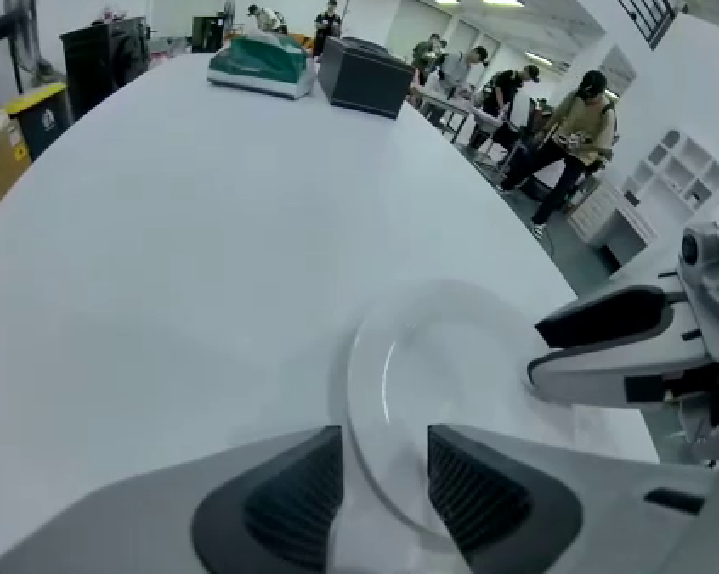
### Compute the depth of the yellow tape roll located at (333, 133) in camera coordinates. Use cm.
I can't tell, because I don't see any yellow tape roll.

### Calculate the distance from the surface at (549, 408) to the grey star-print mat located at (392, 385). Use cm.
No grey star-print mat in view, so I can't say.

### How far apart, point to point, are the surface at (366, 391) and the black box located at (361, 80) in cm?
46.2 cm.

